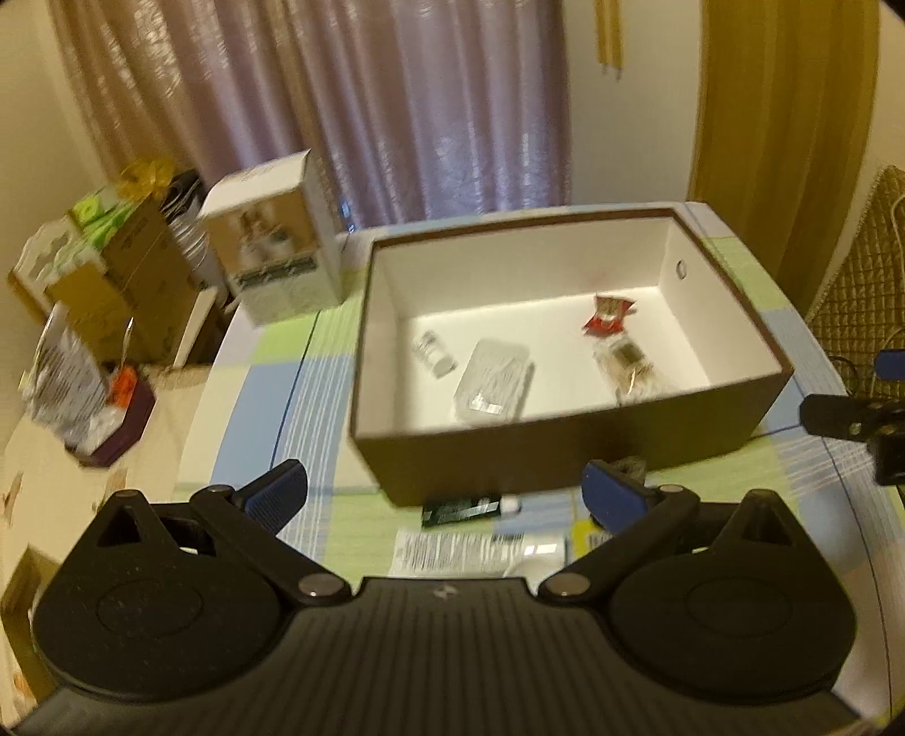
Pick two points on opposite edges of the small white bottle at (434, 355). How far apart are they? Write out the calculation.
Actual size ≈ 5.2 cm
Edges: (418, 336), (449, 373)
Size in pixels = √((449 − 418)² + (373 − 336)²) = 48 px
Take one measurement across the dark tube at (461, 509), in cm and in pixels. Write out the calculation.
Actual size ≈ 8.2 cm
Edges: (422, 516), (518, 501)
Size in pixels = √((518 − 422)² + (516 − 501)²) = 97 px
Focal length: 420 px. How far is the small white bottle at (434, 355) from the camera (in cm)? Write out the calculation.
Distance = focal length × actual size / size in pixels = 420 × 5.2 / 48 = 45.5 cm
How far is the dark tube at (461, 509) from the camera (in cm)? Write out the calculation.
Distance = focal length × actual size / size in pixels = 420 × 8.2 / 97 = 35.5 cm
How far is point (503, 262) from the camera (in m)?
0.45
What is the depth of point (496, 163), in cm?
140.6
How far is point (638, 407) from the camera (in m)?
0.25
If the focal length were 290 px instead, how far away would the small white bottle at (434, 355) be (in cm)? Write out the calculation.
Distance = focal length × actual size / size in pixels = 290 × 5.2 / 48 = 31.4 cm
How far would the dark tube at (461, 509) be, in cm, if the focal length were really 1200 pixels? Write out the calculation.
Distance = focal length × actual size / size in pixels = 1200 × 8.2 / 97 = 101.4 cm
